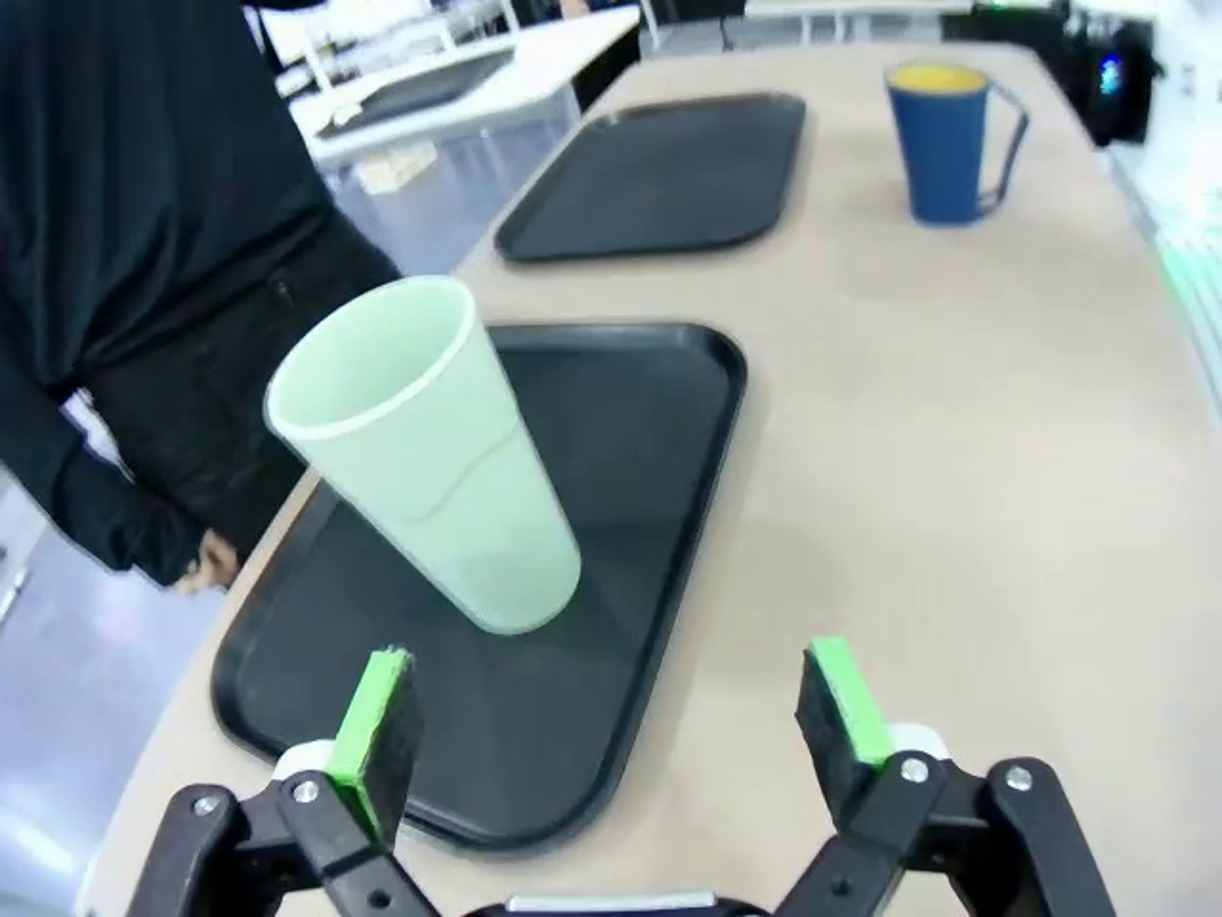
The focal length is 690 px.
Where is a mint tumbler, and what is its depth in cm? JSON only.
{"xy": [430, 461], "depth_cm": 23.4}
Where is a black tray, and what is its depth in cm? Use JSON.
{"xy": [659, 480], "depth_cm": 37.4}
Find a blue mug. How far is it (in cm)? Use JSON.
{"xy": [946, 140], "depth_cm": 40.6}
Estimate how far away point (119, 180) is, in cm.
39.7
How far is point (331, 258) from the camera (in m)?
0.58
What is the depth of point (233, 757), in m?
0.33
